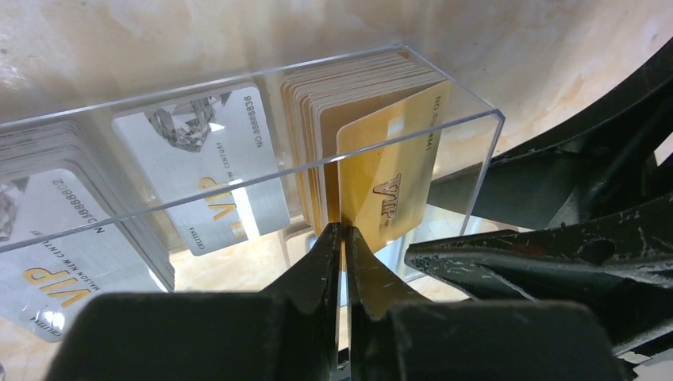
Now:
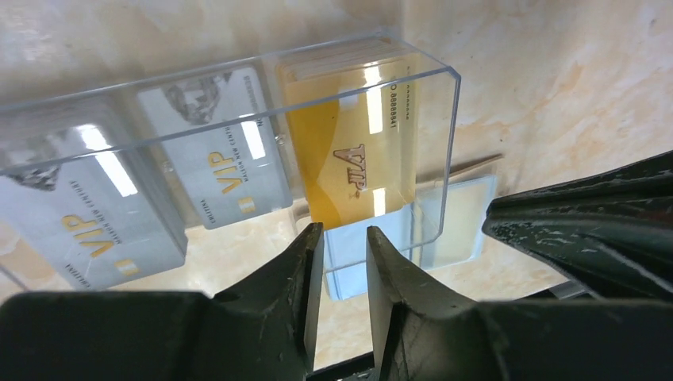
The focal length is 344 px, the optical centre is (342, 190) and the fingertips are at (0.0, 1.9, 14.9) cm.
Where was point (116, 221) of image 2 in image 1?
[92, 268]
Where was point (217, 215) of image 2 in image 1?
[206, 241]
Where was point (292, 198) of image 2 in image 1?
[289, 217]
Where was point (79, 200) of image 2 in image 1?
[45, 251]
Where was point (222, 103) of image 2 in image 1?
[218, 127]
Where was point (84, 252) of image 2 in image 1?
[53, 303]
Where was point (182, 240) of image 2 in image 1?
[169, 274]
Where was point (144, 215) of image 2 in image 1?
[127, 259]
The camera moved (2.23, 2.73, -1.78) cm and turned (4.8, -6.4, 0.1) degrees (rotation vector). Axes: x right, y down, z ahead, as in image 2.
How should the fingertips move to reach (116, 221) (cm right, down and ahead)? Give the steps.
In image 1: (92, 268)
Lens distortion: small
Corrected for the turn = (92, 268) rotated by (-4.8, 6.4, -0.1) degrees = (142, 293)
Parallax in y = 293 - 221 = 72 px
Pixels from centre = 293 - 190 = 103 px
Depth = (focal length × move down - pixels from centre × move ahead) / parallax = (344 × 2.73 - 103 × (-1.78)) / 72 = (939.12 - (-183.34)) / 72 = 1122.46 / 72 = 15.6 cm
Right of the camera ≈ -10.4 cm
Down from the camera ≈ 1.4 cm
From the fingertips = (right, down, depth) - fingertips = (-10.4, 1.4, 15.6) - (0.0, 1.9, 14.9) = (-10.4, -0.5, 0.7) cm
Between the fingers? no
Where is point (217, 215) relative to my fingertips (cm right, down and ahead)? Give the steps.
In image 1: (206, 241)
Lens distortion: small
Corrected for the turn = (206, 241) rotated by (-4.8, 6.4, -0.1) degrees = (247, 269)
Parallax in y = 269 - 215 = 54 px
Pixels from centre = 269 - 190 = 79 px
Depth = (focal length × move down - pixels from centre × move ahead) / parallax = (344 × 2.73 - 79 × (-1.78)) / 54 = (939.12 - (-140.62)) / 54 = 1079.74 / 54 = 20.0 cm
Right of the camera = (x - centre x) × depth / focal length = (217 - 342) × 20.0 / 344 = -7.3 cm
Down from the camera = (y - centre y) × depth / focal length = (215 - 190) × 20.0 / 344 = 1.5 cm
From the fingertips = (right, down, depth) - fingertips = (-7.3, 1.5, 20.0) - (0.0, 1.9, 14.9) = (-7.3, -0.4, 5.1) cm
Between the fingers? no
